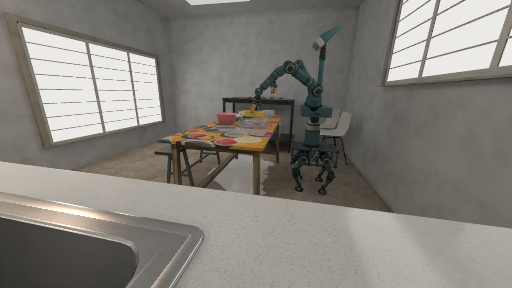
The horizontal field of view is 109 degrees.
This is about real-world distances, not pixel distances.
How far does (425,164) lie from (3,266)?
6.517ft

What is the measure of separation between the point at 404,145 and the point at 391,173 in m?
0.334

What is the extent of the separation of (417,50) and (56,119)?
394.7cm

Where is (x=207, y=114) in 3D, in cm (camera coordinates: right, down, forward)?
(-115.9, -70.5, 444.4)

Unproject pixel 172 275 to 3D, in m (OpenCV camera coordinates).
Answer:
(-0.073, 0.115, 0.162)

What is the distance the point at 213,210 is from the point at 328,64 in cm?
405.5

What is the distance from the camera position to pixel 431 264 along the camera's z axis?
0.183 meters

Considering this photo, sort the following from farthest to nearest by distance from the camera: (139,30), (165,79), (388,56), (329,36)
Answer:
(165,79) → (139,30) → (388,56) → (329,36)

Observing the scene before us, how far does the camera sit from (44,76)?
2170 mm

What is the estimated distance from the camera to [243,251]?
0.634ft

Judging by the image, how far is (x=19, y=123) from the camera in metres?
2.013

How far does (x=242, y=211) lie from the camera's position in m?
0.258

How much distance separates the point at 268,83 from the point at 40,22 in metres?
2.685

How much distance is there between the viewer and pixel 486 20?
3.297 ft

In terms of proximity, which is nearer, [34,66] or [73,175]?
[73,175]

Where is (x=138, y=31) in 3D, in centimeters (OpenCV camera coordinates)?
(-214.7, -205.6, 339.7)

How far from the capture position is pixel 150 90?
3.762 m

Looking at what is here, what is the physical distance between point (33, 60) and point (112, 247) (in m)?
3.153

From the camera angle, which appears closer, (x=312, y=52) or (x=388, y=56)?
(x=388, y=56)

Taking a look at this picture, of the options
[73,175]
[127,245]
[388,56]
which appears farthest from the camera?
[388,56]

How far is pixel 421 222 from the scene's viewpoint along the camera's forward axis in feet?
0.801

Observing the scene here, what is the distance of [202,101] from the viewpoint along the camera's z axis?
4.385 meters

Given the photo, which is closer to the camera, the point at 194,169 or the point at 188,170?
the point at 188,170
